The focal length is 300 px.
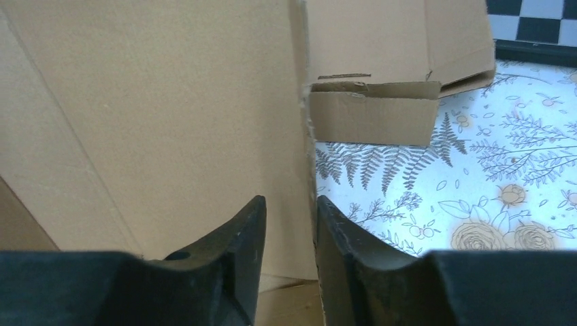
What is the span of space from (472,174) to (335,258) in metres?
0.229

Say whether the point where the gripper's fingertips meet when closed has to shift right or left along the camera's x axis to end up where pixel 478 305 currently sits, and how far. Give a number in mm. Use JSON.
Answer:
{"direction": "right", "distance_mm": 20}

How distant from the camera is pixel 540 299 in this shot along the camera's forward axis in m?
0.030

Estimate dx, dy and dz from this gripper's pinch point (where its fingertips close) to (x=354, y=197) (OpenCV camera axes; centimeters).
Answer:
(6.0, 1.1, 12.6)

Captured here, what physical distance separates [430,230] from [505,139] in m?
0.115

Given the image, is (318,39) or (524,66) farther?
(318,39)

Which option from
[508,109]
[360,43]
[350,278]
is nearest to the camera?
[350,278]

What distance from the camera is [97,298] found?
1.22 inches

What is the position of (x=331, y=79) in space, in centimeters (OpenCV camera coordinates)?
(4.6, -9.9, 33.7)

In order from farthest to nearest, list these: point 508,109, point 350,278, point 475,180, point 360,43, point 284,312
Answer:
point 360,43
point 508,109
point 475,180
point 284,312
point 350,278

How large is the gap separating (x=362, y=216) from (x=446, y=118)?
0.435ft

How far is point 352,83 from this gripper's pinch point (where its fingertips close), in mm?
140

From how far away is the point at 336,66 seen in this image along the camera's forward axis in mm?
345

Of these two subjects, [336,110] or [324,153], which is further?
[324,153]

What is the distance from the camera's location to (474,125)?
28.3 centimetres

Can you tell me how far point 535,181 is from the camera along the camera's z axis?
0.248 meters

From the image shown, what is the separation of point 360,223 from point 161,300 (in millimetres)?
236

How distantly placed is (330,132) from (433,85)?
0.101 m

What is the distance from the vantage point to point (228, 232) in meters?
0.095

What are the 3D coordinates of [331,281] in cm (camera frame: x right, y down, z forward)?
(1.4, 4.0, 10.2)

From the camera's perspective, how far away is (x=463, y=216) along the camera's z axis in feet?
0.814

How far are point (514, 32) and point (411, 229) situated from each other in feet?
0.762

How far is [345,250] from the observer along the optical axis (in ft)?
0.261

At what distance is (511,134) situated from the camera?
0.272 m

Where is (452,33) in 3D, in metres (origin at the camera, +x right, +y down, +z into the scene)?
(0.170, -0.141, 0.308)

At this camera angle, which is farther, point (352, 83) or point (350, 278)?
point (352, 83)

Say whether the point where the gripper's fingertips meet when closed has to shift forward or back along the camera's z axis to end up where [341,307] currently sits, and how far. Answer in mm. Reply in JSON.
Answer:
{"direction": "back", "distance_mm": 67}
